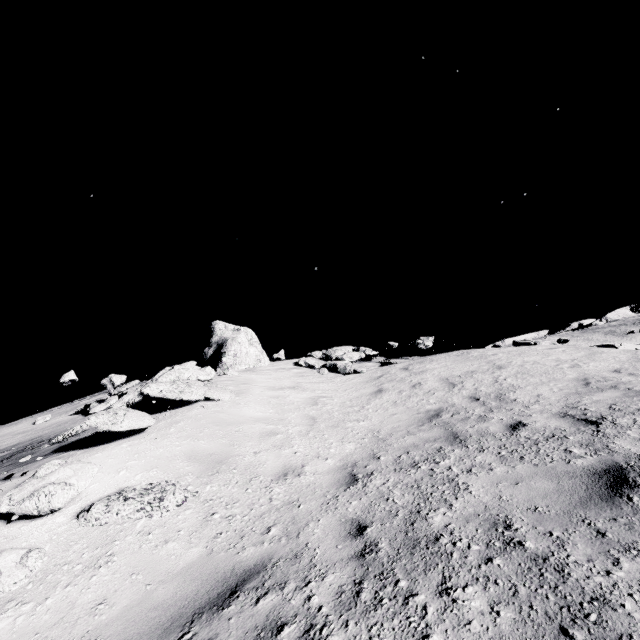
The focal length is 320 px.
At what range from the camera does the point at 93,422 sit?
234 inches

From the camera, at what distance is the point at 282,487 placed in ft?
16.0

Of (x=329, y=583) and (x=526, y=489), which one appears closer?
(x=329, y=583)

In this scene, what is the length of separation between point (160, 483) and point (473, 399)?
712 cm

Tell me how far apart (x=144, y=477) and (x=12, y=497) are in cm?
150

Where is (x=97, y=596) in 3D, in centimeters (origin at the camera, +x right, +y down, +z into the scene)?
(-211, 263, 304)

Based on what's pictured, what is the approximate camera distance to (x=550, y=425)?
5.53m

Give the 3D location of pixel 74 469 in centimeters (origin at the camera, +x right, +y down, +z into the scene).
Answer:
(-352, 214, 458)

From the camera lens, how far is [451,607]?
224 centimetres

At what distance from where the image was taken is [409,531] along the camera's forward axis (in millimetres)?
3230

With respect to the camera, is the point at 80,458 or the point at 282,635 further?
the point at 80,458

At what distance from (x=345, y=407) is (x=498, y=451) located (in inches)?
180

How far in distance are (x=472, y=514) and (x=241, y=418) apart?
17.1 feet

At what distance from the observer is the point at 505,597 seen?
7.32 ft

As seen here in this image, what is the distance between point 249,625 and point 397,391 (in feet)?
25.8

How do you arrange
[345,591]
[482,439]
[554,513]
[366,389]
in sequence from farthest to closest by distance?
1. [366,389]
2. [482,439]
3. [554,513]
4. [345,591]

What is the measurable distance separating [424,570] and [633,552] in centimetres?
152

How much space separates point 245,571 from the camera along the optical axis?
3131 millimetres

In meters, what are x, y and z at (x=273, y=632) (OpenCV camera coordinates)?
(-0.34, 2.29, 2.34)

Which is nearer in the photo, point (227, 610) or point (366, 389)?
point (227, 610)

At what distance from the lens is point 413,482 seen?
4.30 m

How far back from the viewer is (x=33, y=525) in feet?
13.3

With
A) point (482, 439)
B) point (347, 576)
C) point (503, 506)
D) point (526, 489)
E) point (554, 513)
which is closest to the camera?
point (347, 576)
